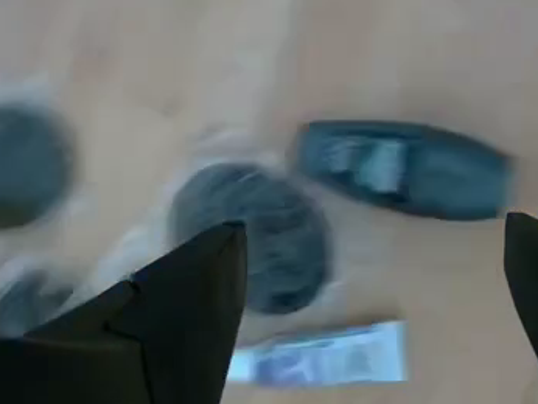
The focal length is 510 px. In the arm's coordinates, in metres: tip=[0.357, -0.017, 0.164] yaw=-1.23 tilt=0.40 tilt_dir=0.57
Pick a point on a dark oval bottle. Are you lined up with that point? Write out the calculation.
Dark oval bottle: pixel (403, 170)
Where the gripper would land: (374, 193)
Error right in the picture ≈ 0.013 m
Error up in the picture ≈ 0.011 m
Picture right, in the arm's axes = (cos(yaw), sin(yaw)) = (cos(-1.23), sin(-1.23)) = (0.334, -0.942)
Picture up, in the arm's axes = (-sin(yaw), cos(yaw)) = (0.942, 0.334)
Move = error right · picture right + error up · picture up = 0.013 · (0.334, -0.942) + 0.011 · (0.942, 0.334) = (0.015, -0.009) m
Target = tip + move = (0.357, -0.017) + (0.015, -0.009) = (0.372, -0.026) m
Length of the move = √(0.015² + (-0.009)²) = 0.017 m
Lined up (within 0.02 m)? 0.017 < 0.02, so yes
